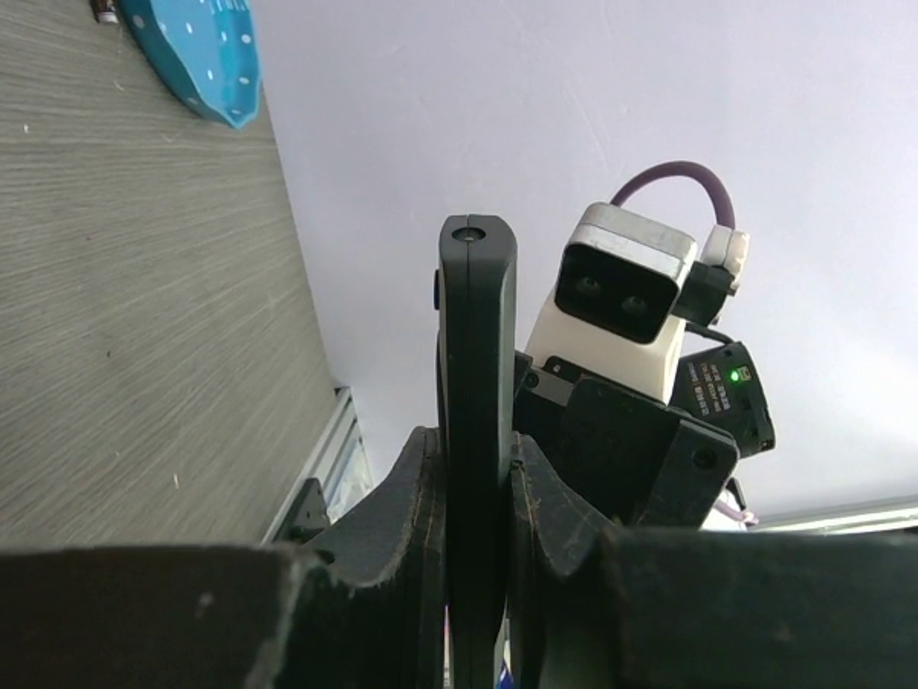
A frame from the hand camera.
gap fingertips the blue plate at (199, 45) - 17.6 inches
